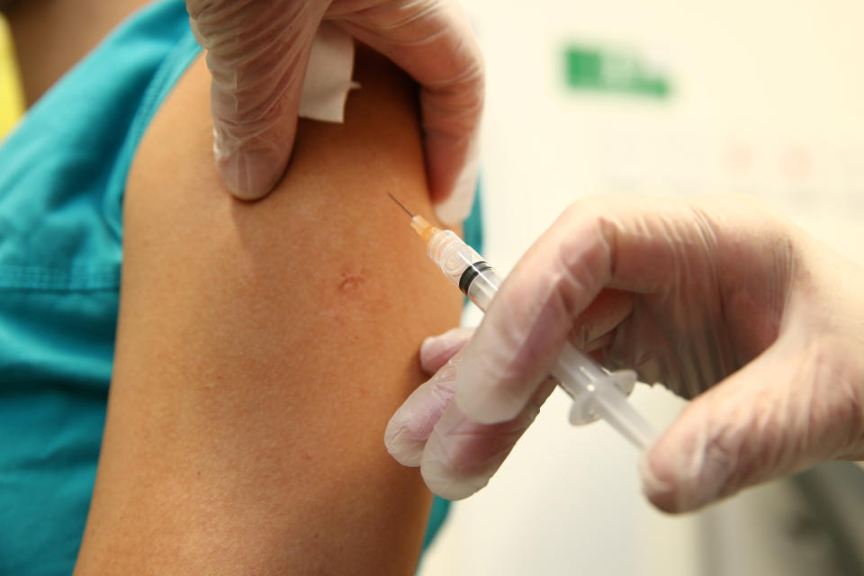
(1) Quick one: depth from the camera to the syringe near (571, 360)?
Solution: Depth: 0.19 m.
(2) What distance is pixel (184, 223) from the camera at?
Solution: It's 0.24 m away.
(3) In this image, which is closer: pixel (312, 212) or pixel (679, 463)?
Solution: Pixel (679, 463) is closer.
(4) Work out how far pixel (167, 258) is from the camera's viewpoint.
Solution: Around 0.24 m.
